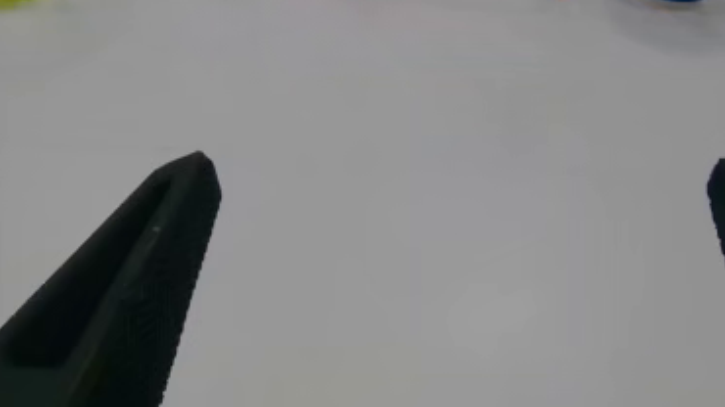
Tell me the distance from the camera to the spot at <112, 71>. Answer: It's roughly 15.5 in from the lens.
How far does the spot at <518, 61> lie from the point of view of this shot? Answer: It's roughly 16.4 in from the lens.
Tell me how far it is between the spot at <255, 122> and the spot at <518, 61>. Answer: It comes to 7.0 in.
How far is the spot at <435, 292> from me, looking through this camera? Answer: About 11.1 in from the camera.
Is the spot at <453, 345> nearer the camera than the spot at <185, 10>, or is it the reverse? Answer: It's the spot at <453, 345>.
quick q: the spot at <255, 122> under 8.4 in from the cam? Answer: no
